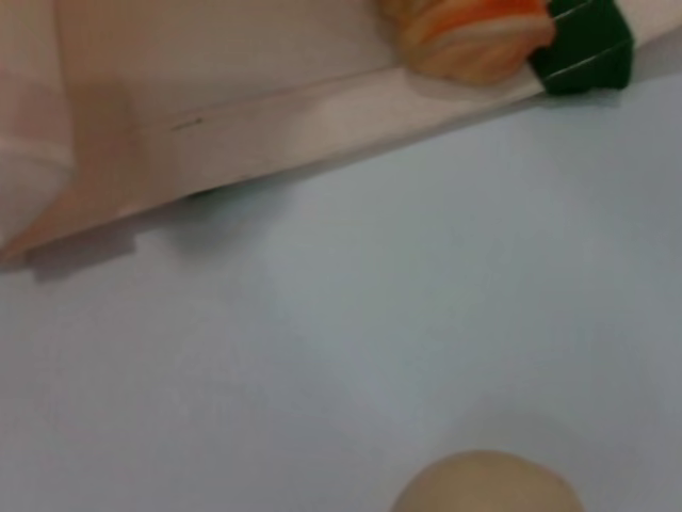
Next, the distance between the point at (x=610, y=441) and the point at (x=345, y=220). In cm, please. 11.8 centimeters
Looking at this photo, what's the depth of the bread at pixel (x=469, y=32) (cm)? 23.4 centimeters
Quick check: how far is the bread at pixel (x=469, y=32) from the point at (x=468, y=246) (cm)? 7.7 centimeters
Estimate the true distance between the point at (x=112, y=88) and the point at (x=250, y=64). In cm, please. 5.4 centimeters
